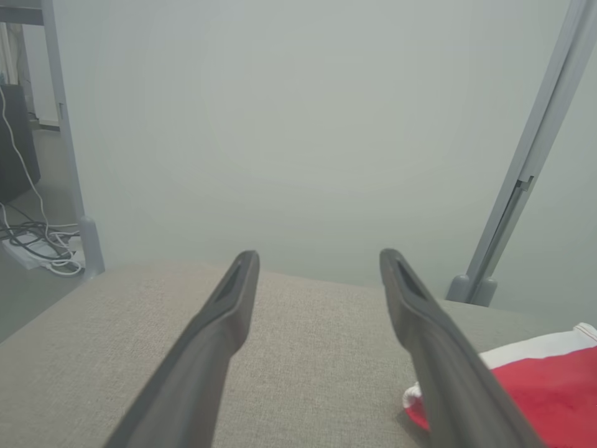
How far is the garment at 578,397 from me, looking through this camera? About 9.8 in
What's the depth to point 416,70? About 21.6 in
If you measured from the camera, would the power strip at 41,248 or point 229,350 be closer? Point 229,350
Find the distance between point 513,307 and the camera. About 29.3 in
